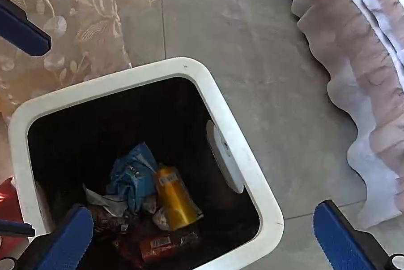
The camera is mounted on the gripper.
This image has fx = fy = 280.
Q1. How wide is the yellow can located at <175, 198>, so I know how far to open the claw, in m? Digits only.
A1. 0.046

Q2. Calculate the distance from the white bin located at <245, 152> to the yellow can located at <175, 198>. I need it in m. Digits only.
A2. 0.186

Q3. How far does the yellow can located at <175, 198> extend at its longest, in m? Digits only.
A3. 0.096

Q4. What distance separates the yellow can located at <175, 198> from the camera, in m? Digits only.
A4. 0.395

